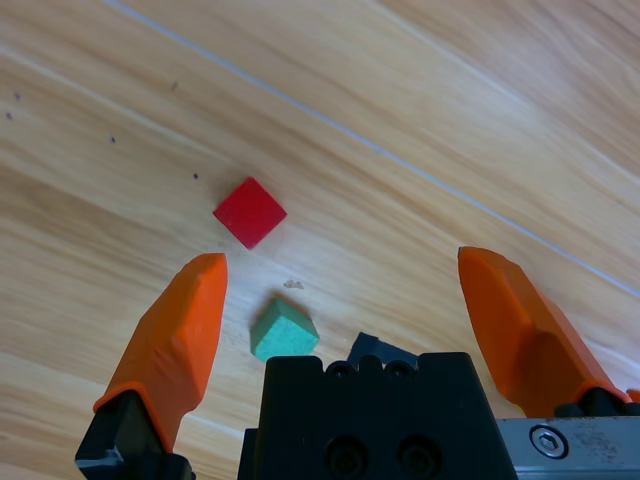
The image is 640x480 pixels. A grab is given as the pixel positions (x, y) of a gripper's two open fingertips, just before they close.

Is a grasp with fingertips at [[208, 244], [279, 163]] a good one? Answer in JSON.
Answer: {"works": true}

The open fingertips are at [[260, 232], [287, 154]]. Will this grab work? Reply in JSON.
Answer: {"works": false, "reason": "finger_hits_object"}

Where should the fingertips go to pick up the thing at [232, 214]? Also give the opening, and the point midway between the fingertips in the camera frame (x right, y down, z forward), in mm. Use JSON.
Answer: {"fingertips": [[222, 237], [277, 183]], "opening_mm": 62, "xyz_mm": [-55, -26, 317]}

